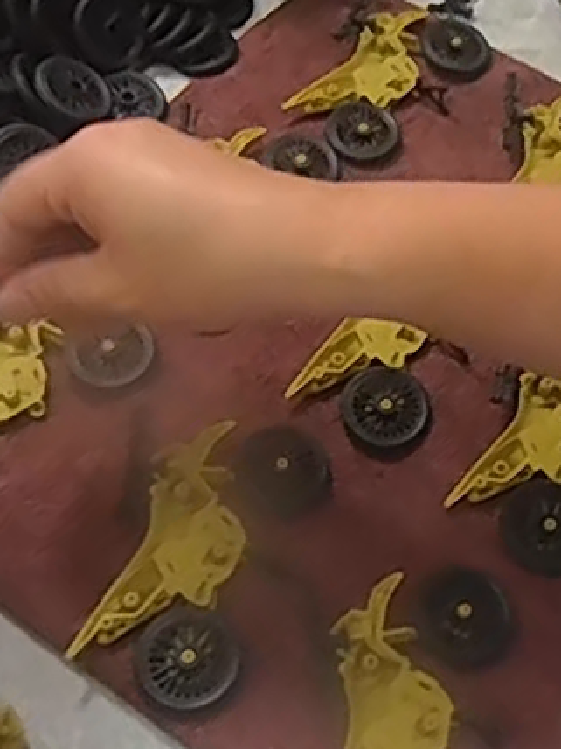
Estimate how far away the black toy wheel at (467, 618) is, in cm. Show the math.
Edge pixels: (466, 567), (466, 671)
True span ≈ 4.0 cm
Span in the image = 671 - 567 = 104 px
Focal length ≈ 990 px
Distance from the camera = focal length * true span / span in the image = 990 * 4.0 / 104 = 38.1 cm
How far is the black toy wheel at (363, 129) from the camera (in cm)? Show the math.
Edge pixels: (324, 131), (401, 131)
True span ≈ 3.9 cm
Span in the image = 401 - 324 = 77 px
Distance from the camera = focal length * true span / span in the image = 990 * 3.9 / 77 = 50.1 cm
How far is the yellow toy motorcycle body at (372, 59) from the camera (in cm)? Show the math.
Edge pixels: (420, 8), (315, 114)
True span ≈ 8.0 cm
Span in the image = sqrt((420 - 315)^2 + (114 - 8)^2) = 149 px
Distance from the camera = focal length * true span / span in the image = 990 * 8.0 / 149 = 53.2 cm
